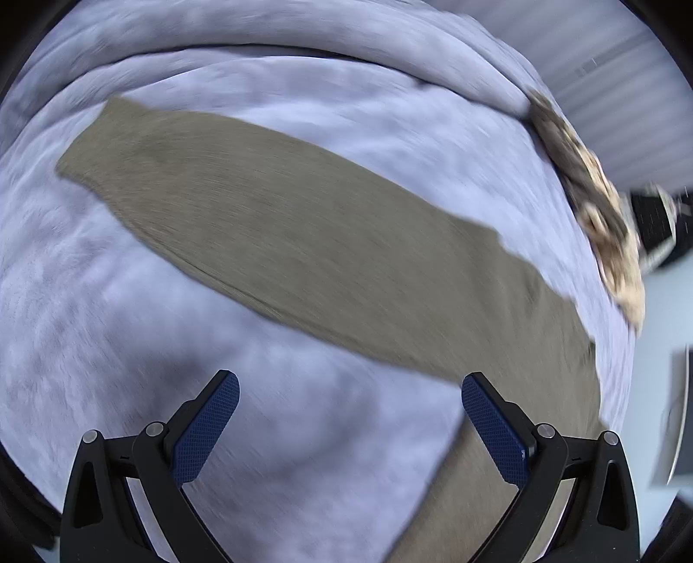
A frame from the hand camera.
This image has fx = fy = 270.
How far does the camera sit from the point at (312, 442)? Around 0.147 m.
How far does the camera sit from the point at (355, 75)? Around 0.220 m.
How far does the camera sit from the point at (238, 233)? Around 0.156 m.
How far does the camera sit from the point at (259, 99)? Around 0.176 m.
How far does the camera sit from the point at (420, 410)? Around 0.182 m.
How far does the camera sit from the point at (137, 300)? Around 0.126 m.
